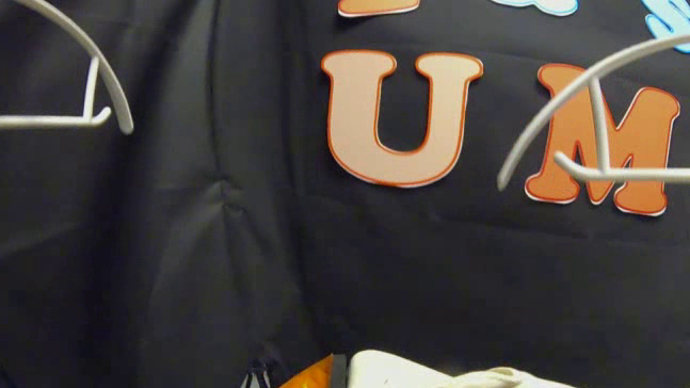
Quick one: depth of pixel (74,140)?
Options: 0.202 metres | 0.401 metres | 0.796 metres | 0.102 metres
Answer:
0.401 metres
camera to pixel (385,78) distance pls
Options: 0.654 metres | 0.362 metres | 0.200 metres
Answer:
0.654 metres
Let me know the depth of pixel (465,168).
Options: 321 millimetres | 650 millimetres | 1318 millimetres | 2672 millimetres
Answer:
650 millimetres
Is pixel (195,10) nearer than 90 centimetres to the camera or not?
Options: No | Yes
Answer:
Yes
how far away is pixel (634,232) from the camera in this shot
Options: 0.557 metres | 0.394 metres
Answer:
0.557 metres
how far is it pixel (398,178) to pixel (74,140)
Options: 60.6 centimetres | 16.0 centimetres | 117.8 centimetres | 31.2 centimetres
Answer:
60.6 centimetres
